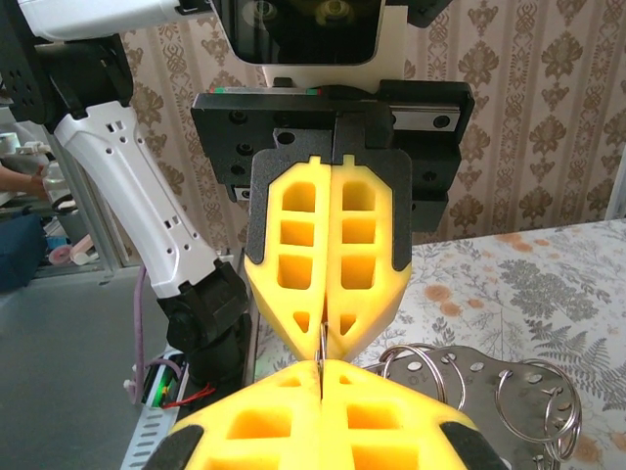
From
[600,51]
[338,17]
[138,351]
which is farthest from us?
[600,51]

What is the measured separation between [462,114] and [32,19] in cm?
34.4

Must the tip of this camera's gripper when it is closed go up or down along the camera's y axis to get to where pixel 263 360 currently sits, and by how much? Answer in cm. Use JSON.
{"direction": "down", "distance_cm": 12.8}

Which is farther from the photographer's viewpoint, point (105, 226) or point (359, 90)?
point (105, 226)

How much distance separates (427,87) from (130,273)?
707 millimetres

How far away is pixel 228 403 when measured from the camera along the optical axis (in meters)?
0.071

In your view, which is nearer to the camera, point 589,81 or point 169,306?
point 169,306

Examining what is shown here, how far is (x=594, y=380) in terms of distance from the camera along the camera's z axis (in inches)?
16.37

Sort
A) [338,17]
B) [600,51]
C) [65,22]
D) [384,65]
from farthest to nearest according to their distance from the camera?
[600,51]
[65,22]
[384,65]
[338,17]

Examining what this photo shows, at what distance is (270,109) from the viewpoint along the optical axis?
0.444ft

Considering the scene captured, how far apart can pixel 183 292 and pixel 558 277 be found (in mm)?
541

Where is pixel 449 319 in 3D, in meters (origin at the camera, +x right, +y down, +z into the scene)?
(0.184, 0.117, 0.525)

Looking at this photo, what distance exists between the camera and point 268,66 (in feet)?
0.426

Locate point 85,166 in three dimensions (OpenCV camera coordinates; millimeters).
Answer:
(-221, -65, 364)

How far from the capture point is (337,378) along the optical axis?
80 mm

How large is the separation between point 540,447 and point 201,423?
36.3cm

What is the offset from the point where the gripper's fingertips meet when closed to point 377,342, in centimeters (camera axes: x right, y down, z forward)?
(7.9, 10.5, 40.8)

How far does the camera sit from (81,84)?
13.20 inches

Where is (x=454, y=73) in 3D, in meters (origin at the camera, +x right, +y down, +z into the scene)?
(0.234, -0.271, 0.640)

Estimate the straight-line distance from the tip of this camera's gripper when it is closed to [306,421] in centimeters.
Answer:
2.9

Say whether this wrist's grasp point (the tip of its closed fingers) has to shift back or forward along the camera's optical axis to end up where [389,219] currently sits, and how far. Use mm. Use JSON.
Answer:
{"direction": "forward", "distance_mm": 27}

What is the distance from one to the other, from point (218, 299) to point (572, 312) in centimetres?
46.2

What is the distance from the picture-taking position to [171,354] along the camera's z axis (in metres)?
0.526

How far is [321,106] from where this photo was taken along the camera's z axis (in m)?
0.137

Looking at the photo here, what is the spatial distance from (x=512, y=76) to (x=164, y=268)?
24.94 inches

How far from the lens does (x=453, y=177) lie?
15.8 cm
